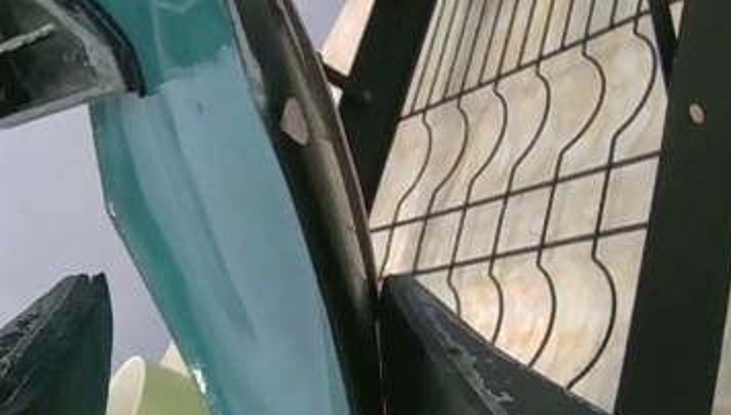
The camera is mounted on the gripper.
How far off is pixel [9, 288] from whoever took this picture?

87 centimetres

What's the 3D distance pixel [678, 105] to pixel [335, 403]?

27 centimetres

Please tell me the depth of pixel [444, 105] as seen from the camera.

61 centimetres

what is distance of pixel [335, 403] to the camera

14 centimetres

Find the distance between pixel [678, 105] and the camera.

36 centimetres

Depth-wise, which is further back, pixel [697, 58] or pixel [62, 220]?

pixel [62, 220]

